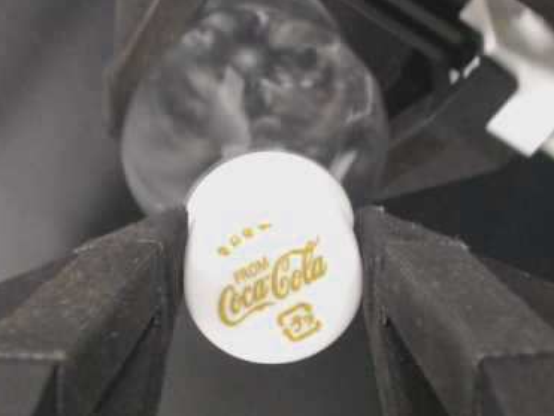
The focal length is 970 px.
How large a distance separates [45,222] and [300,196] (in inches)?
8.37

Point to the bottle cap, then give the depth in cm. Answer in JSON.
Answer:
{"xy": [272, 258], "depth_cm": 16.7}

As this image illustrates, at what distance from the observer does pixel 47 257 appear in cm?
36.2

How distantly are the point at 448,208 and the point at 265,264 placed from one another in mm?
215

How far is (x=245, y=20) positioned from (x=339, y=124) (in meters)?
0.03

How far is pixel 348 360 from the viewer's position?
0.39 metres

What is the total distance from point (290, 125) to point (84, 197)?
15.9cm

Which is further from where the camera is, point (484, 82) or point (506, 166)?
point (506, 166)

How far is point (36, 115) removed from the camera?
1.134ft

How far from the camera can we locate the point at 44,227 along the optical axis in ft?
1.18

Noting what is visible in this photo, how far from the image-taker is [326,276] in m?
0.17

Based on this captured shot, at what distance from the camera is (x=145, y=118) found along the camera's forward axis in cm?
23.0

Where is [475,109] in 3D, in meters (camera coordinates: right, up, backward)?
(0.049, 0.024, -0.240)

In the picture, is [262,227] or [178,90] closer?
[262,227]

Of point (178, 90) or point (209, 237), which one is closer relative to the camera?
point (209, 237)

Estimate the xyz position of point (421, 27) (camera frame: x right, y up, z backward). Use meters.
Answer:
(0.036, 0.045, -0.241)

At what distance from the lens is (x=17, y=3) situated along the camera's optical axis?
33.4cm

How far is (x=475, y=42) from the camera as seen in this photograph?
0.782 feet
